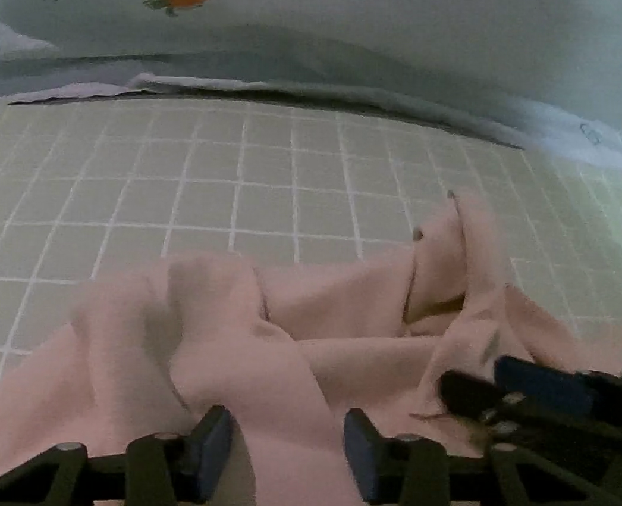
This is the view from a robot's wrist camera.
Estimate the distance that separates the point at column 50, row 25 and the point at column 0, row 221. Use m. 0.187 m
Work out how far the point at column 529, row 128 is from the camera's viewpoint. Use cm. 41.3 cm
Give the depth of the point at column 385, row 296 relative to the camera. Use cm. 18.8 cm
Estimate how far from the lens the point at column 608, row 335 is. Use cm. 25.6 cm
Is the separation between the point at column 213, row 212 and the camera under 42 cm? yes
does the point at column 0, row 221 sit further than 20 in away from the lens no
